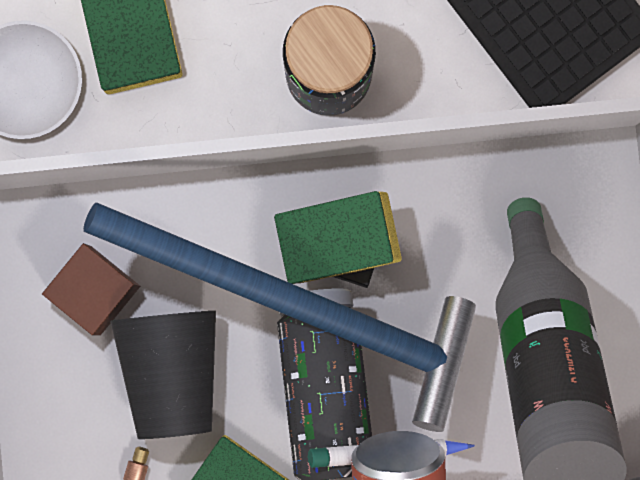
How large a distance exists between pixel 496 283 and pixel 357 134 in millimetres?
206

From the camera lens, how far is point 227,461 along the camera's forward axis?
1471 mm

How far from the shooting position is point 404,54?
1522 millimetres

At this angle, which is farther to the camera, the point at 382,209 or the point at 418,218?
the point at 418,218

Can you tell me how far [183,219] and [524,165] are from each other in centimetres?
30.2

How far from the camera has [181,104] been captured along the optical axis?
152.0 cm

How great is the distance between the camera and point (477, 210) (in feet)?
4.96

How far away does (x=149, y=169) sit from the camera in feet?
4.83

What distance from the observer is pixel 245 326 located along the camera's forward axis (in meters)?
1.51

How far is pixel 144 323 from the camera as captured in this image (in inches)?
55.89

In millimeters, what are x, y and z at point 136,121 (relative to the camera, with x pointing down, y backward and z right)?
(-104, -1519, -161)

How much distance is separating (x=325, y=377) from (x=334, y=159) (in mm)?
217

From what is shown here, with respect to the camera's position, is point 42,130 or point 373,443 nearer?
point 373,443

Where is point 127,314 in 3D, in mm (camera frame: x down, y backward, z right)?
(65, -1507, -168)

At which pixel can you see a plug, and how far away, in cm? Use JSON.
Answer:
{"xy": [137, 465], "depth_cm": 148.1}

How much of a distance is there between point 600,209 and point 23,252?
505 mm

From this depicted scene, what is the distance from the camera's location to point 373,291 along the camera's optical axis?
150.7 cm

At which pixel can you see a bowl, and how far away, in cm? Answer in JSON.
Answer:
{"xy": [36, 79], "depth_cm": 151.7}
